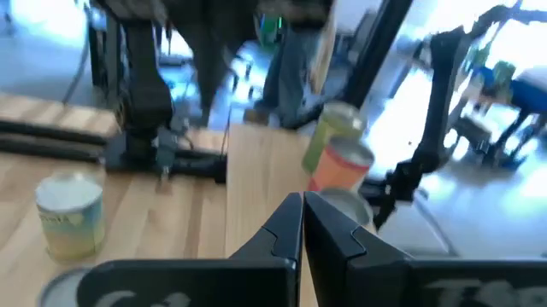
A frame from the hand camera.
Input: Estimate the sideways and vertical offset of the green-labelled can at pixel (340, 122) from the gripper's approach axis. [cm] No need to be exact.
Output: 7 centimetres to the right / 3 centimetres down
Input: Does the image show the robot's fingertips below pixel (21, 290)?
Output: nope
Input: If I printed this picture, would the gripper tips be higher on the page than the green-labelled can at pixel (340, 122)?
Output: nope
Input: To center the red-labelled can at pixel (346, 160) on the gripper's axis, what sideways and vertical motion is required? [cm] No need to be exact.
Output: 7 centimetres to the right / 6 centimetres down
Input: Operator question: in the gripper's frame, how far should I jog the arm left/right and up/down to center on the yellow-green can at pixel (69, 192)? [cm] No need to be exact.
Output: 26 centimetres to the left / 10 centimetres down
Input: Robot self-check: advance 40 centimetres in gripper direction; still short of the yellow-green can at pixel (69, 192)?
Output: nope
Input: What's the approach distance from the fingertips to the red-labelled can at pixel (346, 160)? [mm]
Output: 199 millimetres
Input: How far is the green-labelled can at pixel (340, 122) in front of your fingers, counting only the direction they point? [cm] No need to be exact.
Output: 26 centimetres
